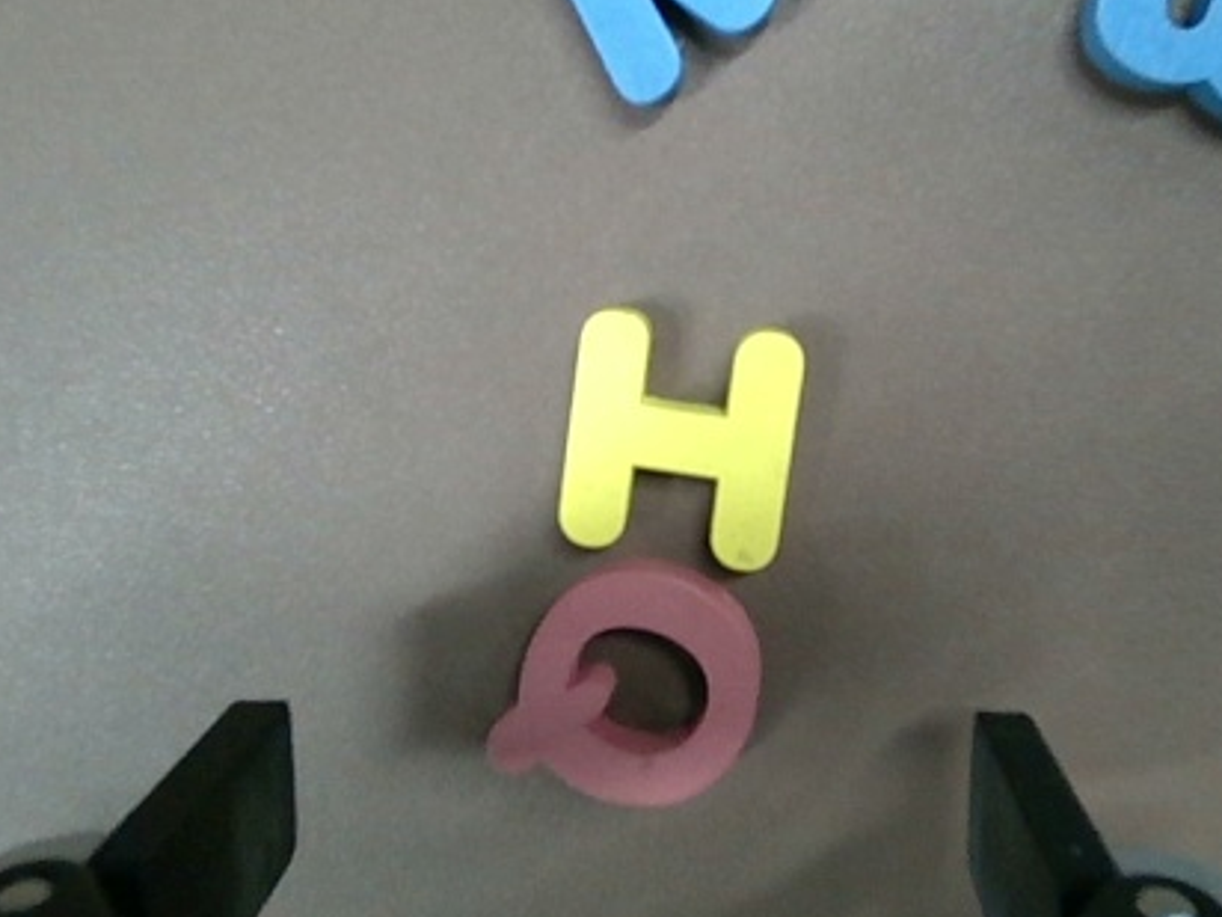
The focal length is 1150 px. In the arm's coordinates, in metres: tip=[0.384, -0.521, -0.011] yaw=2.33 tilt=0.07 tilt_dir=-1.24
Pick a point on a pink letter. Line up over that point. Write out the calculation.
Pink letter: pixel (556, 728)
Spot straight below the gripper: (634, 768)
Offset right in the picture ≈ -0.009 m
Offset up in the picture ≈ 0.009 m
Picture right, in the arm's axes = (cos(yaw), sin(yaw)) = (cos(2.33), sin(2.33)) = (-0.688, 0.725)
Picture up, in the arm's axes = (-sin(yaw), cos(yaw)) = (-0.725, -0.688)
Move = offset right · picture right + offset up · picture up = -0.009 · (-0.688, 0.725) + 0.009 · (-0.725, -0.688) = (0.000, -0.013) m
Goal = tip + move = (0.384, -0.521) + (0.000, -0.013) = (0.384, -0.534) m
Distance to move = √(0.000² + (-0.013)²) = 0.013 m
Lined up to begin with (within 0.02 m)? 0.013 < 0.02, so yes
